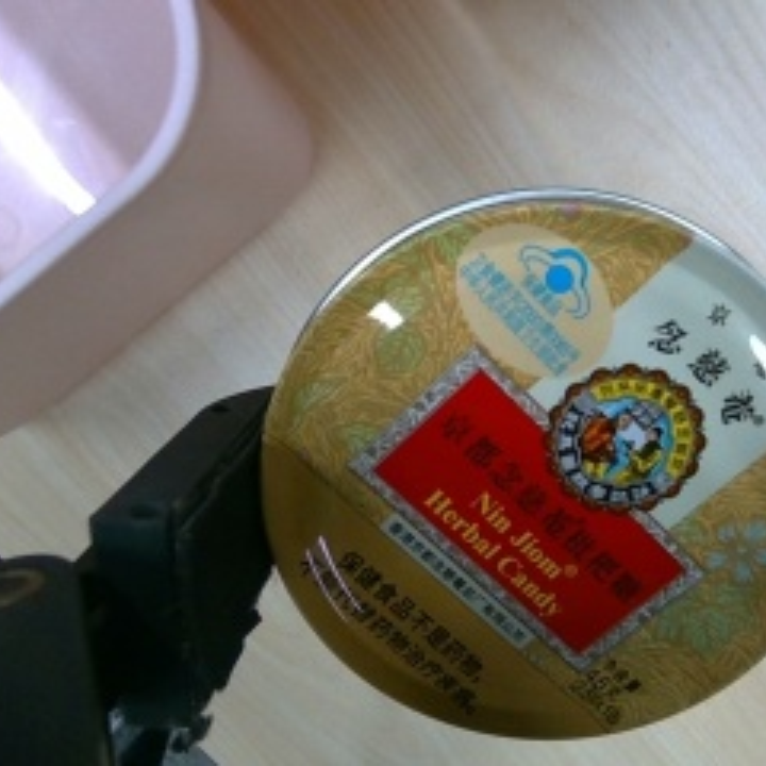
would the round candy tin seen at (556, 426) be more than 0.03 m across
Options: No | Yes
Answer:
Yes
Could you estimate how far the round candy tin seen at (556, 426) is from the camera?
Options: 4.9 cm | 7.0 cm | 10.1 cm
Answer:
7.0 cm
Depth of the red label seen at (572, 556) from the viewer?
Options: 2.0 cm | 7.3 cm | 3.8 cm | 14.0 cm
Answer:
7.3 cm
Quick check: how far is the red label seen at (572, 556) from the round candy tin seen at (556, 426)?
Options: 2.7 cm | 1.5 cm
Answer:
1.5 cm
